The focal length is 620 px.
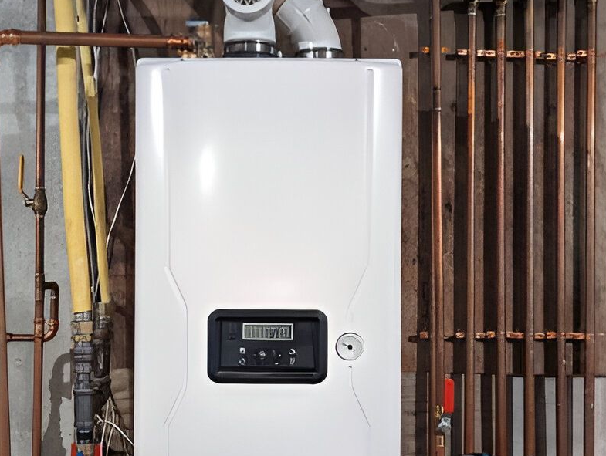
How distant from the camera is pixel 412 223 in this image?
1.40 meters

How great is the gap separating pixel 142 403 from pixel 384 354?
418 millimetres

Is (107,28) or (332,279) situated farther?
(107,28)

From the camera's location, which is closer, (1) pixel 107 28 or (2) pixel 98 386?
(2) pixel 98 386

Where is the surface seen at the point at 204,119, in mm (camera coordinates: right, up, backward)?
(-165, 180, -1019)

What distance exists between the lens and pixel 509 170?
142 centimetres

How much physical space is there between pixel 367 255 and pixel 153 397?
1.42 ft

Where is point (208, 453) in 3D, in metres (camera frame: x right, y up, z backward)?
(-0.16, -0.37, -1.00)

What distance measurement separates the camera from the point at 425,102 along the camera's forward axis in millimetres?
1417

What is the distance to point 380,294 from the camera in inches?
41.1

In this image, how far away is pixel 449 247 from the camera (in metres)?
1.41

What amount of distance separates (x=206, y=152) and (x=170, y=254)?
0.59 feet

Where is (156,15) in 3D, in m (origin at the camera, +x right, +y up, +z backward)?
(-0.33, 0.47, -1.37)

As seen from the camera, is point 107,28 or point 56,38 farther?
point 107,28

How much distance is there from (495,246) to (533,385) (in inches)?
12.4

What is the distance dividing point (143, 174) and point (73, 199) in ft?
0.71

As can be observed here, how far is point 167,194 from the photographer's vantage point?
1020mm

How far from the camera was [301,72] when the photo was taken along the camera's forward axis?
1.03m

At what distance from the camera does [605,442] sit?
1.44m

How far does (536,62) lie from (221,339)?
0.96 meters

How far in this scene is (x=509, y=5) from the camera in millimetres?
1431
